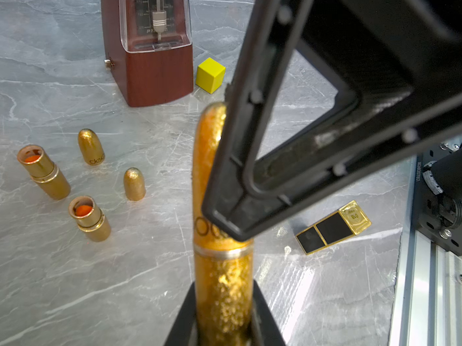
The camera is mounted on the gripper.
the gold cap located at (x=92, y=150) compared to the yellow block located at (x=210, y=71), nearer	the gold cap
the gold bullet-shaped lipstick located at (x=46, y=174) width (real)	20 mm
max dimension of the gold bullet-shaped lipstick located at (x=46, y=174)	56 mm
